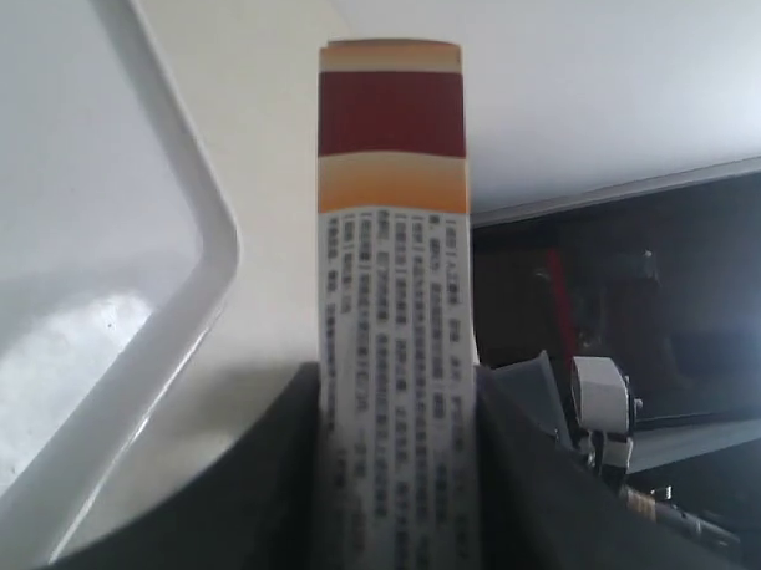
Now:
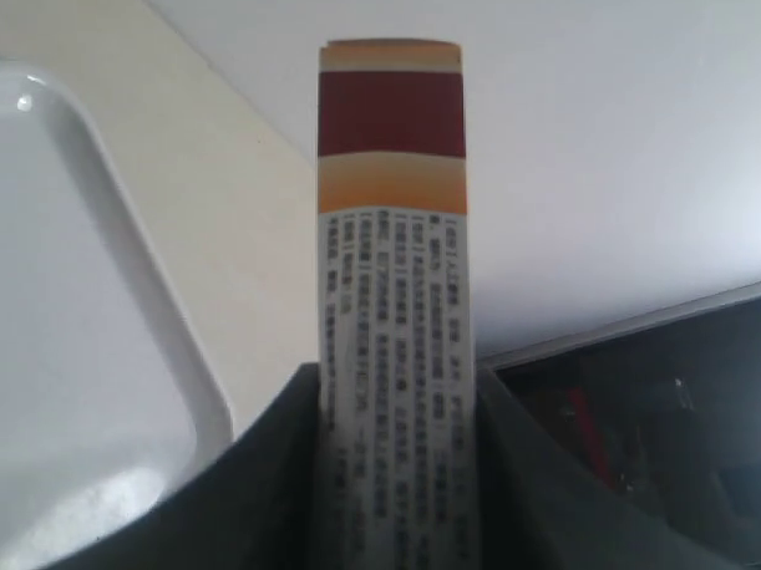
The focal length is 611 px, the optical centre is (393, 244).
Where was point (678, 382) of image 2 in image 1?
[647, 253]
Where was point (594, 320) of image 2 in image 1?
[579, 187]
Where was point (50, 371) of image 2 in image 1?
[44, 181]
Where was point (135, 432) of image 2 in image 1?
[133, 251]
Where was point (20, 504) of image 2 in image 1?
[22, 310]
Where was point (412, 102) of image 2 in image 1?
moved
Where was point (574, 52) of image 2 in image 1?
out of view
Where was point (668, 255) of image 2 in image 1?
[665, 125]
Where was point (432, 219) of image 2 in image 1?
moved
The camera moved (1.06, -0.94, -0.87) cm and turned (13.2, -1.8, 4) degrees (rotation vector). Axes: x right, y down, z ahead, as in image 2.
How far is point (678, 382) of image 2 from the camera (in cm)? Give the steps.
Match in image 1: (647, 253)
Lens distortion: small
Without the rotation = (647, 253) rotated by (-13.2, 1.8, -4) degrees = (682, 378)
Parallax in x = 682 - 678 = 4 px, too small to triangulate
Depth by eye: about 188.9 cm
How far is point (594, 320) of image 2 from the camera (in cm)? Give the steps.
Match in image 1: (579, 187)
Lens distortion: small
Without the rotation = (579, 187) rotated by (-13.2, 1.8, -4) degrees = (601, 315)
Parallax in x = 601 - 594 = 7 px, too small to triangulate
Depth by eye: about 118.7 cm
